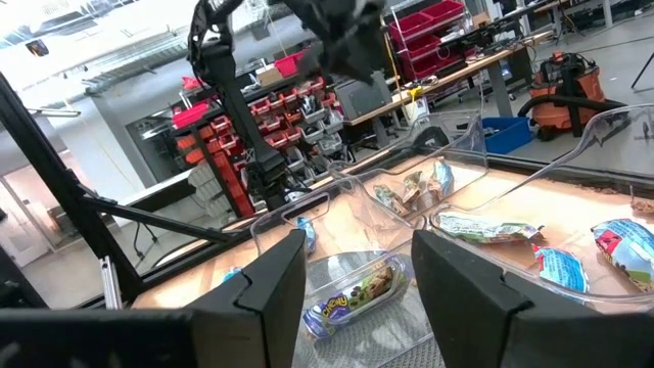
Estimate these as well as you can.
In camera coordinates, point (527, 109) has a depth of 265.9cm.
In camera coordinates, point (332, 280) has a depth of 45.3cm.
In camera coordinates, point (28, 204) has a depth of 423.6cm.
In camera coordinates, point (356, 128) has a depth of 245.7cm.
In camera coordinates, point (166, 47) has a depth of 458.6cm.
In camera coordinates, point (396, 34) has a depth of 466.9cm.
